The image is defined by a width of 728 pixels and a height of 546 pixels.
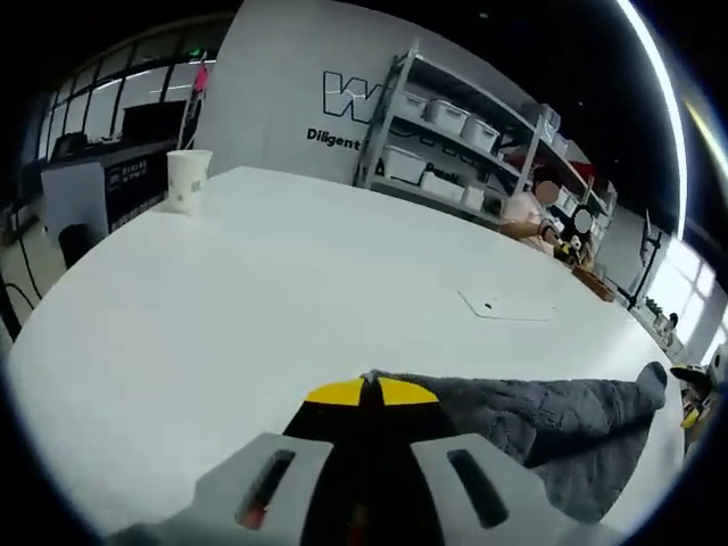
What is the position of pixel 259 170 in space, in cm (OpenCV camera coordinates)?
(-34.8, -33.0, 67.2)

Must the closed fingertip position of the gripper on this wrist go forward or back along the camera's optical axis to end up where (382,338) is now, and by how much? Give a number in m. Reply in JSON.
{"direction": "forward", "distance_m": 0.061}

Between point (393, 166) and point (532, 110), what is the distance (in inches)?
76.17

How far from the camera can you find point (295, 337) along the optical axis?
0.522ft

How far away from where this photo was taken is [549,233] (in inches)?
41.59

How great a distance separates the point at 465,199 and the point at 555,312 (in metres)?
2.225

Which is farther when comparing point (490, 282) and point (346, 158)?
point (346, 158)

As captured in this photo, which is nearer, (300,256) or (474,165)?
(300,256)

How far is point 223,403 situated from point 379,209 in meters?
0.539

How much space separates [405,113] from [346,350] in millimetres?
2101

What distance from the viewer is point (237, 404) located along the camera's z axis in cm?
10.1

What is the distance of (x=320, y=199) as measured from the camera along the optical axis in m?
0.512

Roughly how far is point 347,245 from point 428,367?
0.681ft

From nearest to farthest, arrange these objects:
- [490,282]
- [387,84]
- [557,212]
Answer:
[490,282] < [387,84] < [557,212]

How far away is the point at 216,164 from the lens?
1803mm

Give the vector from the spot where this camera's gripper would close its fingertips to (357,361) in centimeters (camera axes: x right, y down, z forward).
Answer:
(-0.4, 1.1, 3.3)

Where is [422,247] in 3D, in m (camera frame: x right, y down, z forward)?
(0.096, -0.044, 0.415)

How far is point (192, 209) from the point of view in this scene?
272mm

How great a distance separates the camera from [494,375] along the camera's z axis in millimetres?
175

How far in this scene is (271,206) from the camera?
385 mm

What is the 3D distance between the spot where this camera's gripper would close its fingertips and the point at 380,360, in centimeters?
4.4

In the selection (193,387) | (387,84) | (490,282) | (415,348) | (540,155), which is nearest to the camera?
(193,387)

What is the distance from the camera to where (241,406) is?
10.1 cm

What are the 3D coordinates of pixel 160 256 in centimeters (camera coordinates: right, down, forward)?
(-21.1, -1.6, 17.7)

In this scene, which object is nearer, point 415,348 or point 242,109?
point 415,348

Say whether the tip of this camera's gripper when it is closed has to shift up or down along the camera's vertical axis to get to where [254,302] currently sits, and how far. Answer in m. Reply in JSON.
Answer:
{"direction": "up", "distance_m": 0.027}

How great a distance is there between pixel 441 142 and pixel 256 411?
9.166 feet
